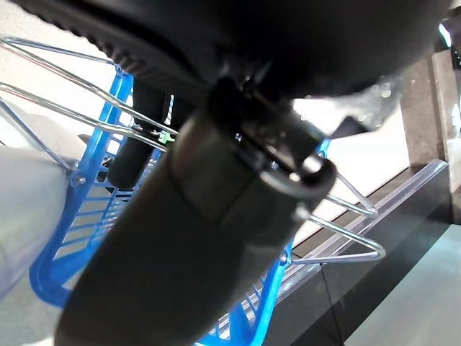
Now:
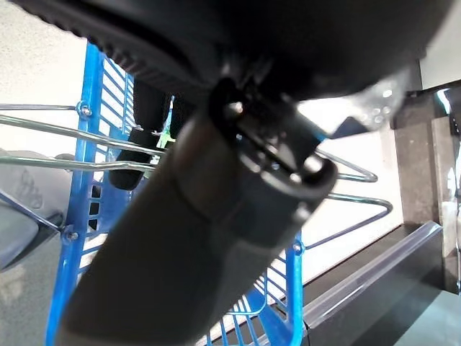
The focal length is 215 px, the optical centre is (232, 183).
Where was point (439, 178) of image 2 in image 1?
[442, 115]
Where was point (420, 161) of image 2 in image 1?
[423, 100]
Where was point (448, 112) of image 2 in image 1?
[449, 45]
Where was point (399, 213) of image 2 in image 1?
[405, 157]
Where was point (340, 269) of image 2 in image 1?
[348, 214]
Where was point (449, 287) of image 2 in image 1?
[457, 220]
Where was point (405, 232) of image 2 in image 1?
[411, 173]
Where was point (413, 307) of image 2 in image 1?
[421, 242]
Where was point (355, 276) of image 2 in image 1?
[362, 217]
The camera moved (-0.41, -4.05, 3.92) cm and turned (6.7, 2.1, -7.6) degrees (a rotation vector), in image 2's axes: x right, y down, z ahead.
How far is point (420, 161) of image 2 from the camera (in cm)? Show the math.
In image 1: (423, 100)
Lens distortion: small
Corrected for the turn = (423, 100) rotated by (-6.7, -2.1, 7.6) degrees = (411, 153)
Disparity in x = 411 - 420 = -9 px, too small to triangulate
Depth: about 95.0 cm
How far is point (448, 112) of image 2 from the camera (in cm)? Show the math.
In image 1: (449, 45)
Lens distortion: too large to triangulate
Depth: about 94.5 cm
